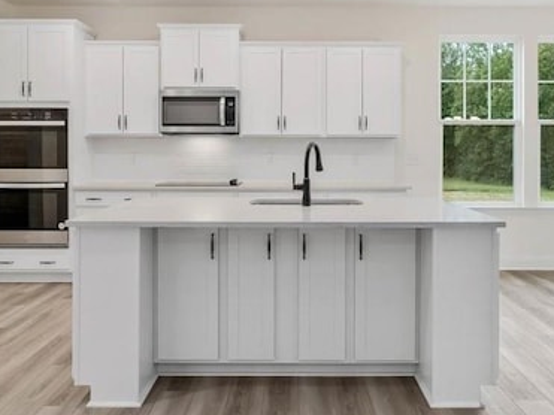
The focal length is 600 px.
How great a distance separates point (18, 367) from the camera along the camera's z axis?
350cm

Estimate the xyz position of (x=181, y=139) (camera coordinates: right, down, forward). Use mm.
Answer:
(-969, -698, 6126)

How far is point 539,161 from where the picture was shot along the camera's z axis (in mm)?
6125

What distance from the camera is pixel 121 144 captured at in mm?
6141

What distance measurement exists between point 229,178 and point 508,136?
2937 millimetres

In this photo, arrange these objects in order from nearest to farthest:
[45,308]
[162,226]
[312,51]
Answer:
[162,226]
[45,308]
[312,51]

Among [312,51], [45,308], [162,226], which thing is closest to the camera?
[162,226]

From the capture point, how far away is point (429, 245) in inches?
115

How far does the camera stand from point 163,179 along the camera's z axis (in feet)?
20.2

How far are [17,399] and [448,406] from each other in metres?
2.08

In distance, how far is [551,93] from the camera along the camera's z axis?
6083 mm

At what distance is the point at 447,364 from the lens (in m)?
2.89

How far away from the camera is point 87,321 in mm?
2910

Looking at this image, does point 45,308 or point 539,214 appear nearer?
point 45,308

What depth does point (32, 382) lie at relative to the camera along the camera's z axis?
3284 millimetres

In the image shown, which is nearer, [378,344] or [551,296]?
[378,344]

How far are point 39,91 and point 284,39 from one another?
2382 millimetres

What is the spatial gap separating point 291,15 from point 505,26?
2.20 m

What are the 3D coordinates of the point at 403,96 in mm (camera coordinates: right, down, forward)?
(1297, -1137, 6023)

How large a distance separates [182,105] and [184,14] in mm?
1039

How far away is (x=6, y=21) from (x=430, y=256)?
4.56m

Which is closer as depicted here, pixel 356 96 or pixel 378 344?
pixel 378 344

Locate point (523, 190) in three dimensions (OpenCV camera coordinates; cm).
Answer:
(255, -18, 613)
